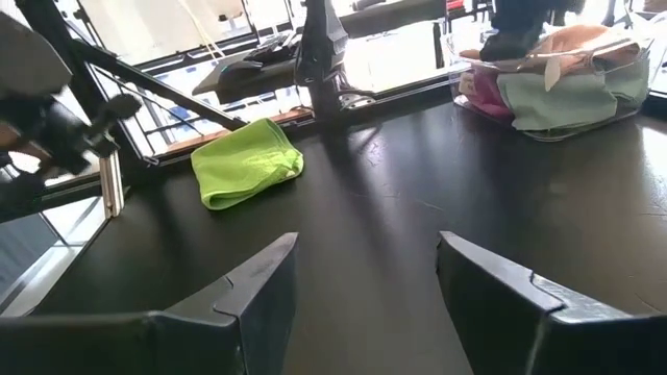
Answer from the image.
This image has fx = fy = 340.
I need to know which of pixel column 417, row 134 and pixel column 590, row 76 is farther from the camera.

Pixel column 417, row 134.

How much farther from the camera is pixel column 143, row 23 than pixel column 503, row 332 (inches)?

98.1 inches.

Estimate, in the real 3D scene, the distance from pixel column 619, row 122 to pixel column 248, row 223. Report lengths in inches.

18.1 inches.

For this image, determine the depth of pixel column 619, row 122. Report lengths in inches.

16.0 inches.

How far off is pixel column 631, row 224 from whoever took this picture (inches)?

10.6 inches.

